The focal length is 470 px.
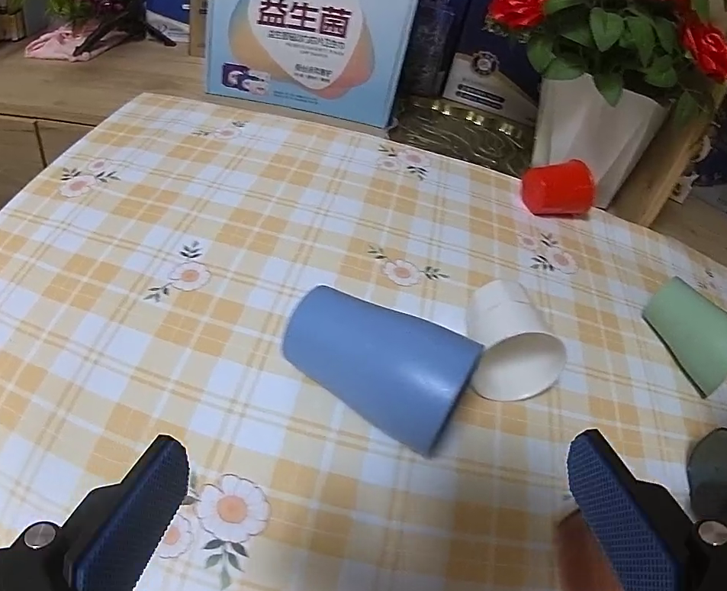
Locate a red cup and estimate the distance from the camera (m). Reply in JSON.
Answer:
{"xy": [558, 188], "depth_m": 0.454}

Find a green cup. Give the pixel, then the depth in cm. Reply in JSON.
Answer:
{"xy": [696, 336], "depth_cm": 33.3}

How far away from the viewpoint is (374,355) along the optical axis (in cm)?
24.1

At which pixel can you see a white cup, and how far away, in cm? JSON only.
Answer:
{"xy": [516, 351], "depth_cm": 28.9}

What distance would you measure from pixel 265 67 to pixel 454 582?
1.981 feet

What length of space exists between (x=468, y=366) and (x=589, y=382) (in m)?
0.163

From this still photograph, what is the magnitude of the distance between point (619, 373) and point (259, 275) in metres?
0.299

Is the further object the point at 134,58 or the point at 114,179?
the point at 134,58

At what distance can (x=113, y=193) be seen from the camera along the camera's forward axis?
0.377m

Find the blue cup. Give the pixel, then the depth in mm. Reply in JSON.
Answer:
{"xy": [379, 378], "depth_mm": 237}

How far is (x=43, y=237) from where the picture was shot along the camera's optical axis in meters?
0.325

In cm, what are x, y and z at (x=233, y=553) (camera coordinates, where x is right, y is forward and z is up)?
(-6.7, 20.7, -13.1)

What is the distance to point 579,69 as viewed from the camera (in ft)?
1.336

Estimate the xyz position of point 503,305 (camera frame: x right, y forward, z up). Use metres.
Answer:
(0.090, 0.295, -0.007)

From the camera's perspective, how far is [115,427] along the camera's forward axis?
23.9 cm

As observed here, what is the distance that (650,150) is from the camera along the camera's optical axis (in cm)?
50.0

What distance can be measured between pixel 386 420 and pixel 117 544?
180 mm

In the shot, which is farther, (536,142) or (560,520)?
(536,142)

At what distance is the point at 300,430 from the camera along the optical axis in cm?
26.4

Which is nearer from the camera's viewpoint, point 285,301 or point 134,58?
point 285,301

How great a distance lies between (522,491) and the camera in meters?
0.259

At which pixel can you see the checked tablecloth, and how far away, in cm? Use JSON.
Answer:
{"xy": [89, 328], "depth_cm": 27.9}
